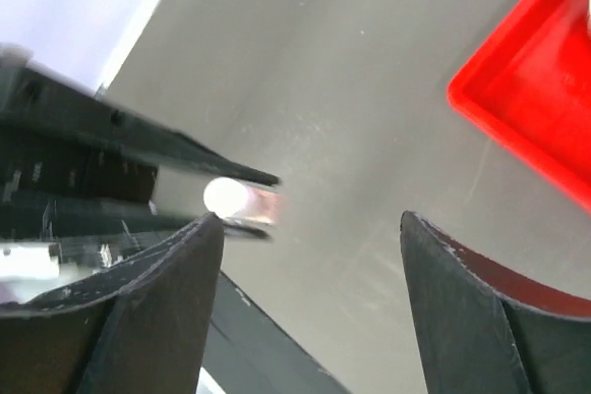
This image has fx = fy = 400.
Operator: How far away from the fingertips is the red tray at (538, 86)?
Robot: The red tray lies roughly 39.9 cm from the fingertips.
